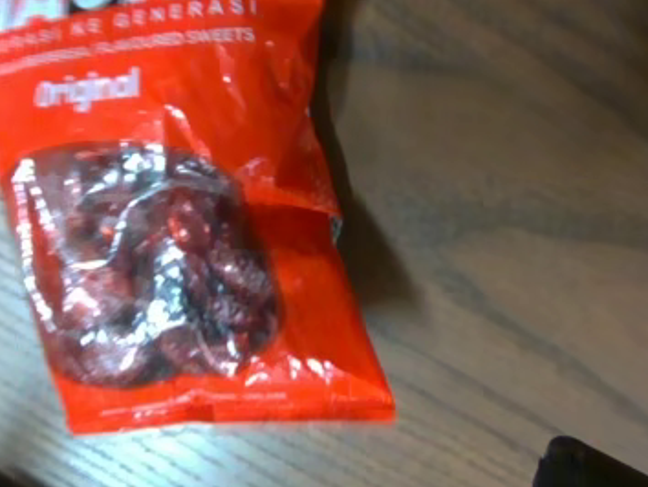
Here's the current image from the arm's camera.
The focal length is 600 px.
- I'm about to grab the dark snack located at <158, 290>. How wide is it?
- 6.5 cm
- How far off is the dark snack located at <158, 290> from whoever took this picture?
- 16.3 cm.
